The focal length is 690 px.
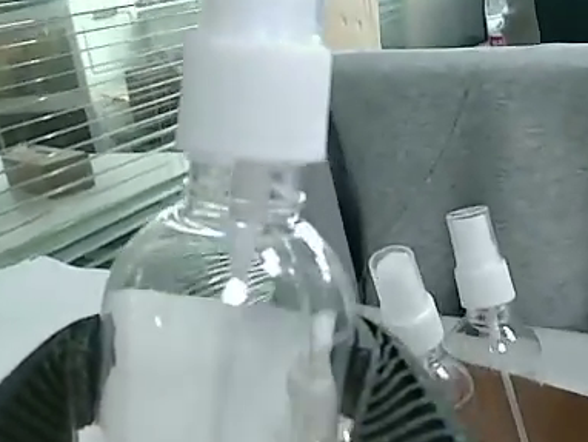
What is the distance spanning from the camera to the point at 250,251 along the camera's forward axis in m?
0.11

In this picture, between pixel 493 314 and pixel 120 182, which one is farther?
pixel 120 182

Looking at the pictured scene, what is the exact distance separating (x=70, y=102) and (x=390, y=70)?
50.0cm

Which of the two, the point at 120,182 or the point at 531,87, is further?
the point at 120,182

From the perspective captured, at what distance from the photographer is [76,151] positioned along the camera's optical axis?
0.86m

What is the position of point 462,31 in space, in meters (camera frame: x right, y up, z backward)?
(0.352, 0.397, -1.492)

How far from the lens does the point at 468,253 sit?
0.994 feet

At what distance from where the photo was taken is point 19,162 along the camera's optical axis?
31.35 inches

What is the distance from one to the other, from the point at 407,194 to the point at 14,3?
53.8cm

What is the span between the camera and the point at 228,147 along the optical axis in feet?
0.36

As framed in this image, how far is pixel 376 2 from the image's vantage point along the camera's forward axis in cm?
113.7

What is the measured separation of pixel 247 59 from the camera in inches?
4.16

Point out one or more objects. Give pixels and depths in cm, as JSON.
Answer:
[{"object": "bottle", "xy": [225, 319], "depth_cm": 11.5}]

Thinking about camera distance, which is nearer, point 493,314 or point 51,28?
point 493,314

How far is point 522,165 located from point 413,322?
0.680ft

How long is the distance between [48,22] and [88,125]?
0.13 meters

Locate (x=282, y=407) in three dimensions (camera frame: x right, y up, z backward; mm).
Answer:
(-2, -33, -121)

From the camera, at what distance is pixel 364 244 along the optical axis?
1.834 ft
